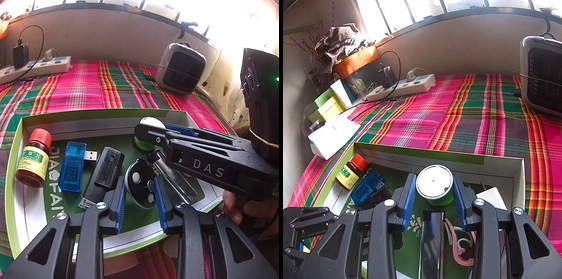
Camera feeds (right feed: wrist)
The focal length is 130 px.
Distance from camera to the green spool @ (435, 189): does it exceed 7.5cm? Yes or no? yes
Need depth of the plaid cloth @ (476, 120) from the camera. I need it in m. 0.200m
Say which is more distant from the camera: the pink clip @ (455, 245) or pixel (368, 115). pixel (368, 115)
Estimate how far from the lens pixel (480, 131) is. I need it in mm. 181mm
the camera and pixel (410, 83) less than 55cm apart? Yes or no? yes
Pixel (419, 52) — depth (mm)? 441mm
